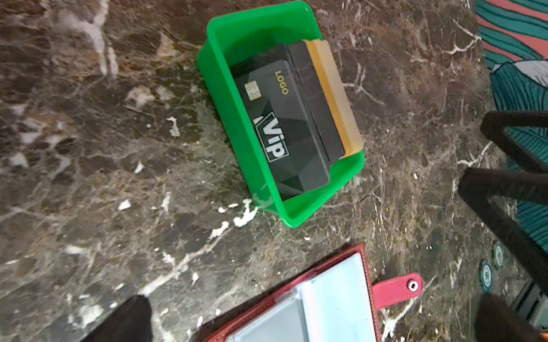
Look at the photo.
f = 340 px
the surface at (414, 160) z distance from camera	15.4 in
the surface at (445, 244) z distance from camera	16.4 in
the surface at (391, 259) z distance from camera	13.7 in
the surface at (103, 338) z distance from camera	3.4 in
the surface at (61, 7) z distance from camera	7.3 in
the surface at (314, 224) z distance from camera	11.3 in
